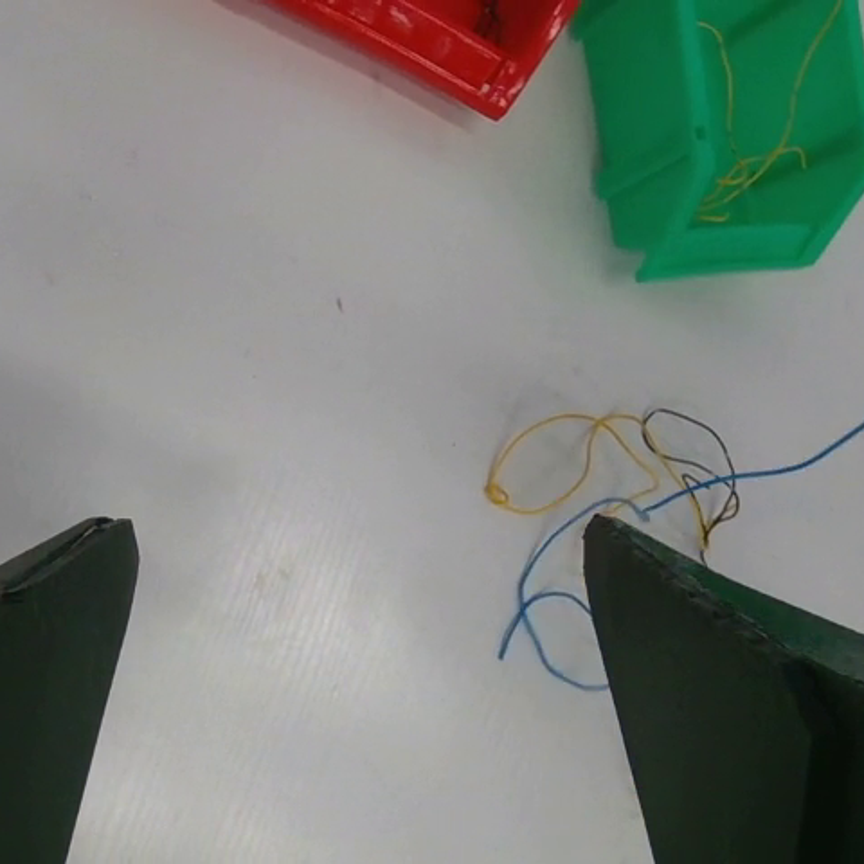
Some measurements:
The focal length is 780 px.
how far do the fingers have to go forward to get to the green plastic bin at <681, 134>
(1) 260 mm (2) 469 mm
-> 1
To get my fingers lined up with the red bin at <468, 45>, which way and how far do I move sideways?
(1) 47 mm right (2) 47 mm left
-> 1
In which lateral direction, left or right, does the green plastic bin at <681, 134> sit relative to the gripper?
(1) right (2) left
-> 1
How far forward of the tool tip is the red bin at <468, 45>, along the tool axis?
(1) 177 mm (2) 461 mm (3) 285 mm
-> 3
